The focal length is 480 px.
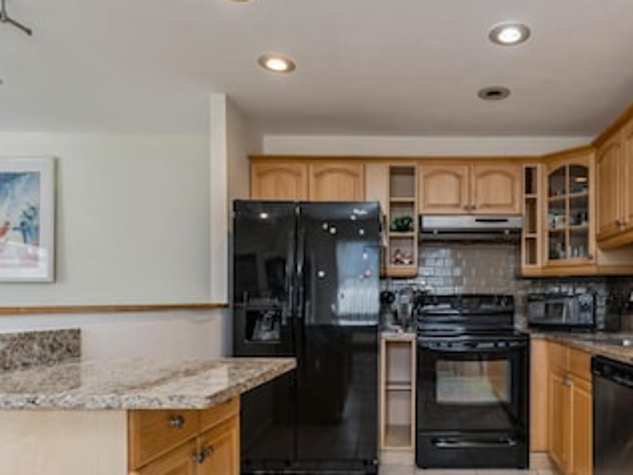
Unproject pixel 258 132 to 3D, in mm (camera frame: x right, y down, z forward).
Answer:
(-356, -729, 3856)

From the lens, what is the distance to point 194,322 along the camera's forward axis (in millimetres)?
2621

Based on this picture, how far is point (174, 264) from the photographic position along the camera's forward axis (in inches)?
165

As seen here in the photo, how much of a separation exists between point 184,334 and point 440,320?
1666mm

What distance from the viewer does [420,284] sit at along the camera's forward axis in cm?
366

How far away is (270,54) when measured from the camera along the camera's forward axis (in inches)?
107

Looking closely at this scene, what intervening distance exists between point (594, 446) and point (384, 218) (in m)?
2.05

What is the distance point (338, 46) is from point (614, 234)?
1.95 m

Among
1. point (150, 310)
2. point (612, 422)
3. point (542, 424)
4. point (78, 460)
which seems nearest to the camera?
point (78, 460)

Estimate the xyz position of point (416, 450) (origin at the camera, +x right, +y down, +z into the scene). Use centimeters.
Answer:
(65, 139, 294)

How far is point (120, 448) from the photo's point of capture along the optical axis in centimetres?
114

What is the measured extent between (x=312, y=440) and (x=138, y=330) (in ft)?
4.64

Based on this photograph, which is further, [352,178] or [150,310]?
[352,178]

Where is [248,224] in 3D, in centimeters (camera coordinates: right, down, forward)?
(-37, -5, 319)

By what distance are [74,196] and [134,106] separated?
110 cm

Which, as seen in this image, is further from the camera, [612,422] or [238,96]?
[238,96]

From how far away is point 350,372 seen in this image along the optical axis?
2979 millimetres

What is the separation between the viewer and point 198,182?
14.0ft

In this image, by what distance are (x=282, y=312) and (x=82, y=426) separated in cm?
193

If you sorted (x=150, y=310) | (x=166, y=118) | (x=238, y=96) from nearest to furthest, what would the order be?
(x=150, y=310) < (x=238, y=96) < (x=166, y=118)

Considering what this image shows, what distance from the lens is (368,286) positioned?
9.89 feet

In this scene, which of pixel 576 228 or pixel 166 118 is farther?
pixel 166 118

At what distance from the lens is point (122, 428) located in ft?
3.76
